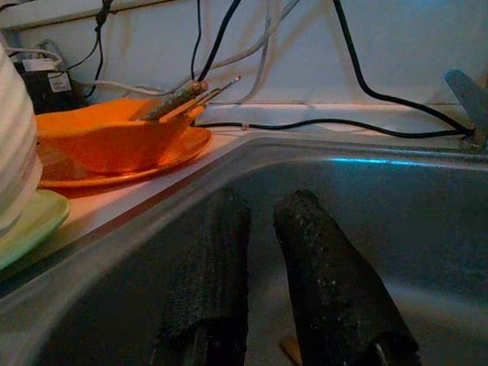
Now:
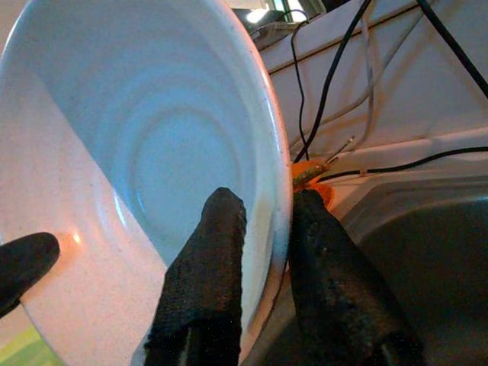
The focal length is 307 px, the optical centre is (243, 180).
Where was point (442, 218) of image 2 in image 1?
[302, 172]
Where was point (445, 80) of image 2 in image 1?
[330, 51]
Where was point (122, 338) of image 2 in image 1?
out of view
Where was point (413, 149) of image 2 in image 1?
[292, 112]
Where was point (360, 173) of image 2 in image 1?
[242, 126]
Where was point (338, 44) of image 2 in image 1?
out of view
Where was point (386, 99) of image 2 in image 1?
[278, 57]
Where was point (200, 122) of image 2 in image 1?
out of view
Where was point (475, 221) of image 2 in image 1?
[326, 178]
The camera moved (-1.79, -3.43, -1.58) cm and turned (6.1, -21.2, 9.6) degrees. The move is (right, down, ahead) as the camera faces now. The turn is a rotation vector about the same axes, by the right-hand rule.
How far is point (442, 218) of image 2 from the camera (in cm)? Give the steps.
Match in image 1: (302, 172)
Lens distortion: small
With the camera's turn undone = (302, 172) rotated by (-6.1, 21.2, -9.6) degrees = (435, 184)
Disparity in y = 184 − 218 = -34 px
Pixels from centre = 184 − 180 = 4 px
Depth = (focal length × move down − pixels from centre × move ahead) ÷ disparity = (307 × (-3.43) − 4 × (-1.58)) ÷ (-34) = (-1053.01 − (-6.32)) ÷ (-34) = -1046.69 ÷ (-34) = 30.8 cm
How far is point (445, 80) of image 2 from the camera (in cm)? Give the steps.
Match in image 1: (330, 51)
Lens distortion: small
With the camera's turn undone = (330, 51) rotated by (-6.1, 21.2, -9.6) degrees = (440, 44)
Disparity in y = 44 − 80 = -36 px
Pixels from centre = 44 − 180 = -136 px
Depth = (focal length × move down − pixels from centre × move ahead) ÷ disparity = (307 × (-3.43) − (-136) × (-1.58)) ÷ (-36) = (-1053.01 − 214.88) ÷ (-36) = -1267.89 ÷ (-36) = 35.2 cm
